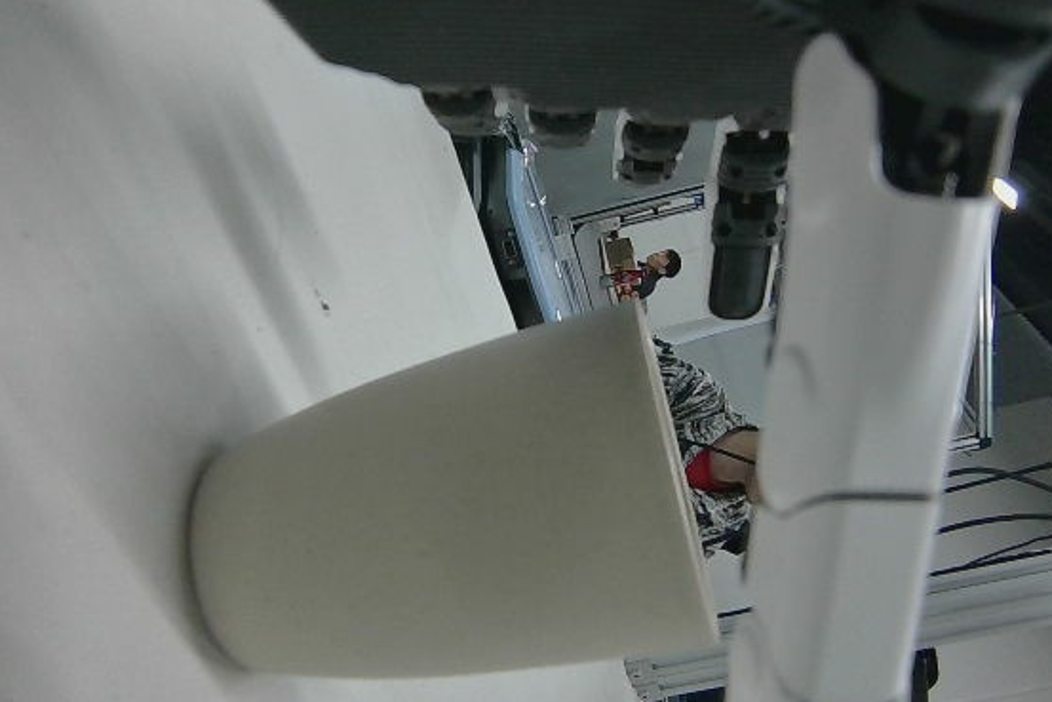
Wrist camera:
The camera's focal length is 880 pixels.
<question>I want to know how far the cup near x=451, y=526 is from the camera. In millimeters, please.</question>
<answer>Roughly 167 millimeters.</answer>
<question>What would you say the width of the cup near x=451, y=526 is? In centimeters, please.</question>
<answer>Somewhere near 6.6 centimeters.</answer>
